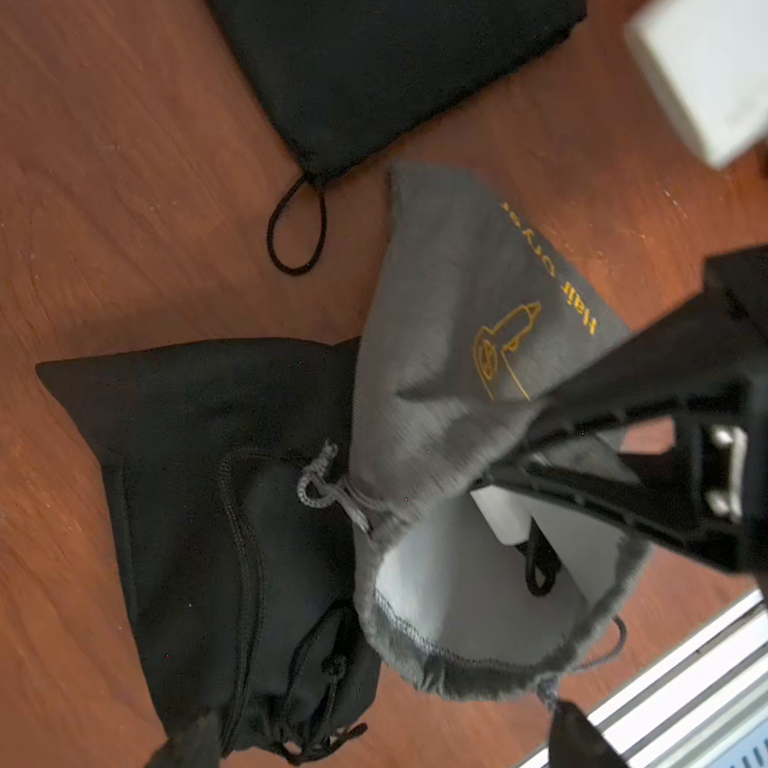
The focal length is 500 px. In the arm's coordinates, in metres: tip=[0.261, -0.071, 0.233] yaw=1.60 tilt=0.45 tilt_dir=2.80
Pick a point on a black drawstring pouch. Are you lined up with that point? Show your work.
Black drawstring pouch: pixel (203, 421)
Where the gripper would land: (336, 535)
Gap right in the picture ≈ -0.067 m
Gap up in the picture ≈ 0.052 m
Picture right, in the arm's axes = (cos(yaw), sin(yaw)) = (cos(1.60), sin(1.60)) = (-0.029, 1.000)
Picture up, in the arm's axes = (-sin(yaw), cos(yaw)) = (-1.000, -0.029)
Move = gap right × picture right + gap up × picture up = -0.067 × (-0.029, 1.000) + 0.052 × (-1.000, -0.029) = (-0.050, -0.069) m
Target = tip + move = (0.261, -0.071) + (-0.050, -0.069) = (0.211, -0.140) m
Distance to move = √((-0.050)² + (-0.069)²) = 0.085 m
Lined up (within 0.02 m)? 0.085 ≥ 0.02, so no
